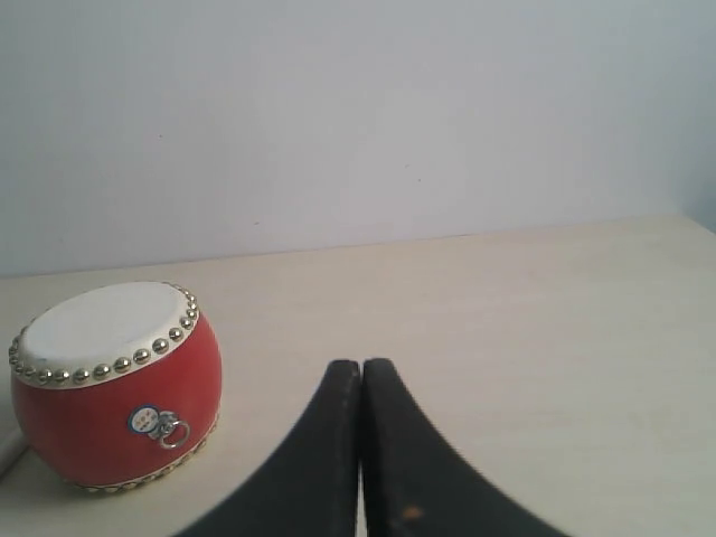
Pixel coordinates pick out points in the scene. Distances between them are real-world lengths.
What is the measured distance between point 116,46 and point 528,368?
528mm

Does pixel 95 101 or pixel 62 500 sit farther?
pixel 95 101

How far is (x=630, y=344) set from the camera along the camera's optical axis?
1.567 feet

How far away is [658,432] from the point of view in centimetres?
38.5

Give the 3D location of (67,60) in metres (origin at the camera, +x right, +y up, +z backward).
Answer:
(-0.313, 0.201, -0.604)

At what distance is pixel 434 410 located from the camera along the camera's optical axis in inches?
16.59

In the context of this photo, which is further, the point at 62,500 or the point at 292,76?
the point at 292,76

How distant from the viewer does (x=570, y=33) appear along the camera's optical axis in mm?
606

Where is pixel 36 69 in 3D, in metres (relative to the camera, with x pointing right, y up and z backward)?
(-0.349, 0.192, -0.607)

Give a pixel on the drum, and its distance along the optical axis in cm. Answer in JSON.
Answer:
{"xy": [113, 386], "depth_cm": 33.8}

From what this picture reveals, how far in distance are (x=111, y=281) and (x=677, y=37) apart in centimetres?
71.4

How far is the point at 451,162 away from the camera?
2.196ft

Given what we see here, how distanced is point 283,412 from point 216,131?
35.3cm

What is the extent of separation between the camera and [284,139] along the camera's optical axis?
0.65m

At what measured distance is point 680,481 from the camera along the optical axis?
1.138 feet

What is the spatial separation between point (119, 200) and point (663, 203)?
0.68 m

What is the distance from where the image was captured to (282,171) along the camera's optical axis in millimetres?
668

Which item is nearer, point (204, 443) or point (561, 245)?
point (204, 443)
